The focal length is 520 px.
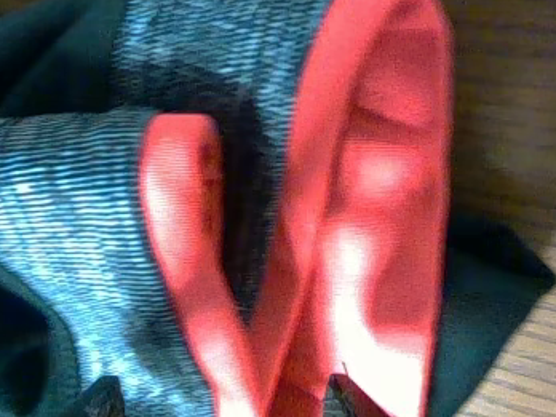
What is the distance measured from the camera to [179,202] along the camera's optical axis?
0.258ft

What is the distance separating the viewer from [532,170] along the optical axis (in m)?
0.112

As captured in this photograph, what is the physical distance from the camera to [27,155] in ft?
0.268

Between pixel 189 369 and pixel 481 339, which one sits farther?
pixel 481 339

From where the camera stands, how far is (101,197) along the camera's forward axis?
7.8 cm

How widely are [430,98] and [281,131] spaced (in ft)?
0.099

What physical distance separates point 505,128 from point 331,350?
0.191ft

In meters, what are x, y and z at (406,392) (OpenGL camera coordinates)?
(0.027, -0.039, -0.111)

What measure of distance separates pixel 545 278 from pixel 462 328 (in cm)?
2.1

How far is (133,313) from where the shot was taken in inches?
3.43

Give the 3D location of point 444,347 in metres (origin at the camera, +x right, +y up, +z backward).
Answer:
(0.035, -0.030, -0.113)

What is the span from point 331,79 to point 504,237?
0.057m

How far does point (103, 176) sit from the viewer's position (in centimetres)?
7.8

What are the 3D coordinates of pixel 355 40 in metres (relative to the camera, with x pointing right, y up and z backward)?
(0.012, 0.026, -0.084)

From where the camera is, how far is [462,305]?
4.40 inches

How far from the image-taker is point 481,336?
0.113 meters

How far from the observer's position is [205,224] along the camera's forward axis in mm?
83

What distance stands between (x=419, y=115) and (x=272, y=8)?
3.4 cm

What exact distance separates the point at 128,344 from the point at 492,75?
0.087m

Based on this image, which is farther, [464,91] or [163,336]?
[464,91]

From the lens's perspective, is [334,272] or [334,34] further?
[334,272]
